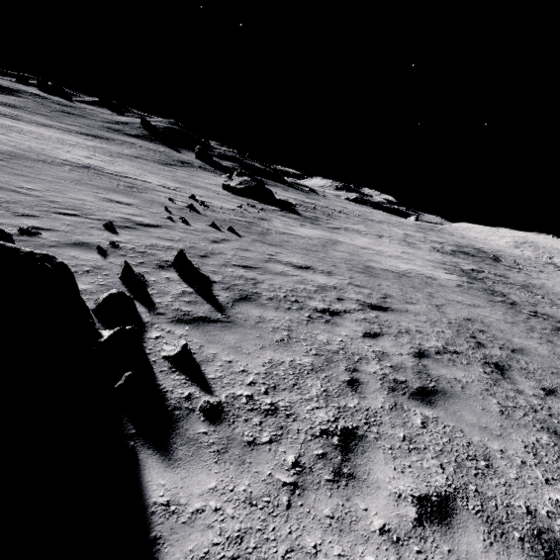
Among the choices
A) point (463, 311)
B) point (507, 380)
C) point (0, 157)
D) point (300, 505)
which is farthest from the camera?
point (0, 157)

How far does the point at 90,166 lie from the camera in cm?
1980

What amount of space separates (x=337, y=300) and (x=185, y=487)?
678cm

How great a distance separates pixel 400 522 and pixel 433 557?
1.09ft

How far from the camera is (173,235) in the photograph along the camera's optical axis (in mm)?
10397

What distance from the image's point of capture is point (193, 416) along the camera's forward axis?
356 centimetres

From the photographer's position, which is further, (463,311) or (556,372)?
(463,311)

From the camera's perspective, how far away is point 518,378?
24.1 ft

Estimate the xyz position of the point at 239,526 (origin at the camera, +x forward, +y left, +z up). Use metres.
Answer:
(2.61, 0.32, -1.99)

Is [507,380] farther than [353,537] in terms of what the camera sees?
Yes

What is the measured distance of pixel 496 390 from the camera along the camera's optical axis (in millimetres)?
6420

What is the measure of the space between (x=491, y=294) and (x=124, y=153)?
41303 millimetres

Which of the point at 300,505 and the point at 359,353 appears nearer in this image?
the point at 300,505

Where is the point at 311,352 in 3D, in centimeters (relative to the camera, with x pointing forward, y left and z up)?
(572, -57, -130)

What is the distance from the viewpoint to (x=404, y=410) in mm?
4864

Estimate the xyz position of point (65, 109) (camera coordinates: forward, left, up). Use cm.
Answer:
(7124, 4857, 3881)

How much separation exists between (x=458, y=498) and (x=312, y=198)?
209 feet

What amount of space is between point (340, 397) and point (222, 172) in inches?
2205

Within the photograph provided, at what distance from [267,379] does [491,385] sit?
5.01 metres

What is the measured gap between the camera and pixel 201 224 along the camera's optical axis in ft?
43.7

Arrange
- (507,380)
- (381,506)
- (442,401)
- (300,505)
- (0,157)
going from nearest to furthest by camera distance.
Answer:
(300,505), (381,506), (442,401), (507,380), (0,157)

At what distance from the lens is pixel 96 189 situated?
541 inches

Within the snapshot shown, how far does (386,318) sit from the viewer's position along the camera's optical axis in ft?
28.6
